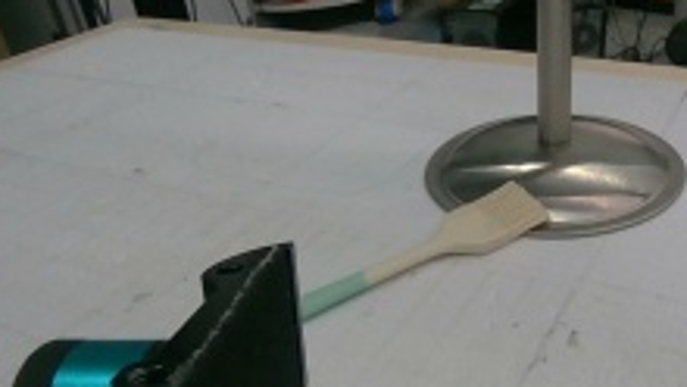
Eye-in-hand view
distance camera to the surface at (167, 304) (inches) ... 12.9
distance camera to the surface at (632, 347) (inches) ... 9.7
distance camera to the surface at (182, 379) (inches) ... 2.7
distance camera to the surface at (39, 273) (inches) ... 14.5
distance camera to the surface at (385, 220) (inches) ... 14.2
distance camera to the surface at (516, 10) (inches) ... 72.2
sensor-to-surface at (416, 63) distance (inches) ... 22.5
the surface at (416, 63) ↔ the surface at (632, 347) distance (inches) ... 14.5
